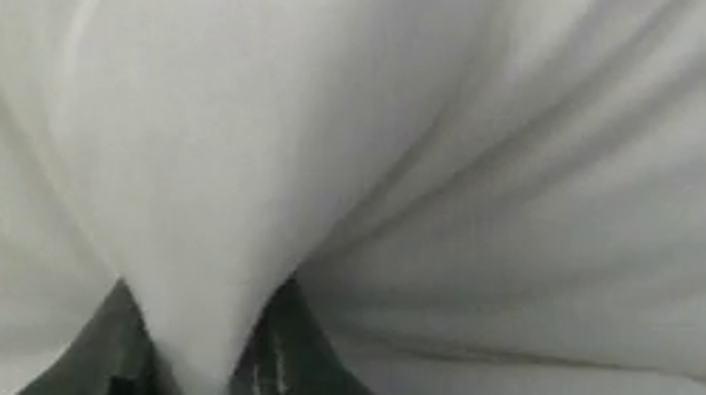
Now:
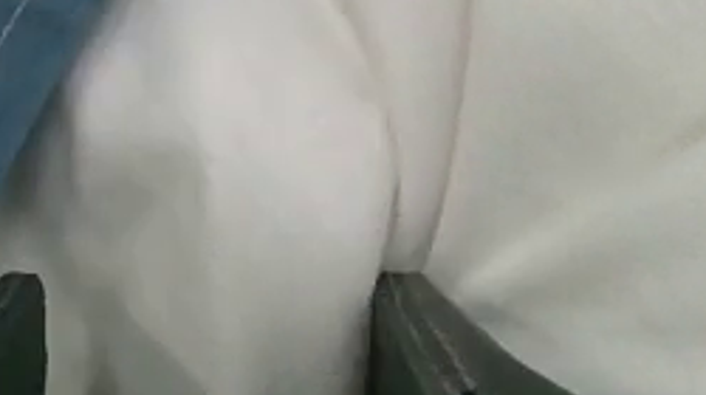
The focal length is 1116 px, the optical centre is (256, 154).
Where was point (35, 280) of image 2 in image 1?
on the gripper
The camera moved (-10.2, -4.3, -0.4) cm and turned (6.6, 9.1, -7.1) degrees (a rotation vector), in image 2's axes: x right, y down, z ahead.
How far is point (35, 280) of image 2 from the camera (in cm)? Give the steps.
Same point in image 1: it moves with the camera, so can't triangulate
Depth ~ 13.6 cm
